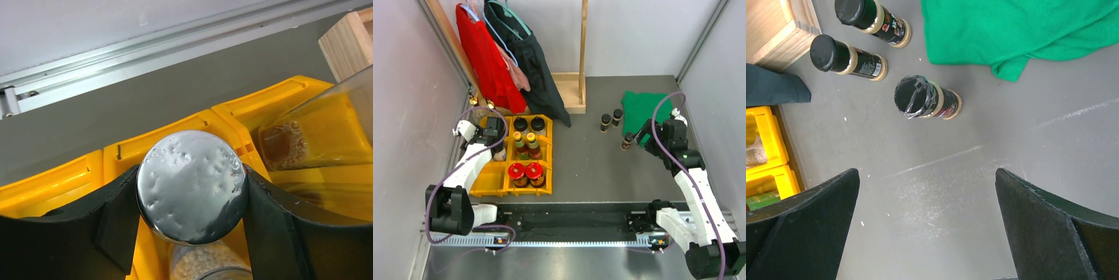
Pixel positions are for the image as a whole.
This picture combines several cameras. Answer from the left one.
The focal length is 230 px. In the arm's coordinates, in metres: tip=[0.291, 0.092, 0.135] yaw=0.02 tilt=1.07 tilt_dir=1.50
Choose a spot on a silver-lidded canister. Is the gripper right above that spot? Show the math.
Silver-lidded canister: at (191, 186)
Going straight down, the gripper lands at: (191, 169)
Offset right in the picture ~ -0.005 m
Offset up in the picture ~ -0.011 m
Picture right, in the arm's axes = (cos(yaw), sin(yaw)) = (cos(0.02), sin(0.02)) = (1.000, 0.020)
Picture up, in the arm's axes = (-sin(yaw), cos(yaw)) = (-0.020, 1.000)
Move = offset right * picture right + offset up * picture up = -0.005 * (1.000, 0.020) + (-0.011) * (-0.020, 1.000) = (-0.005, -0.011) m
Target = tip + move = (0.291, 0.092) + (-0.005, -0.011) = (0.286, 0.081) m
Length of the move = sqrt((-0.005)**2 + (-0.011)**2) = 0.012 m
Lined up (within 0.02 m)? 0.012 < 0.02, so yes
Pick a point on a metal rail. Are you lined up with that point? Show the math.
Metal rail: at (145, 52)
Going straight down, the gripper lands at: (191, 169)
Offset right in the picture ~ -0.042 m
Offset up in the picture ~ 0.170 m
Picture right, in the arm's axes = (cos(yaw), sin(yaw)) = (cos(0.02), sin(0.02)) = (1.000, 0.020)
Picture up, in the arm's axes = (-sin(yaw), cos(yaw)) = (-0.020, 1.000)
Move = offset right * picture right + offset up * picture up = -0.042 * (1.000, 0.020) + 0.170 * (-0.020, 1.000) = (-0.045, 0.169) m
Target = tip + move = (0.291, 0.092) + (-0.045, 0.169) = (0.246, 0.261) m
Length of the move = sqrt((-0.045)**2 + 0.169**2) = 0.175 m
Lined up (within 0.02 m)? 0.175 >= 0.02, so no
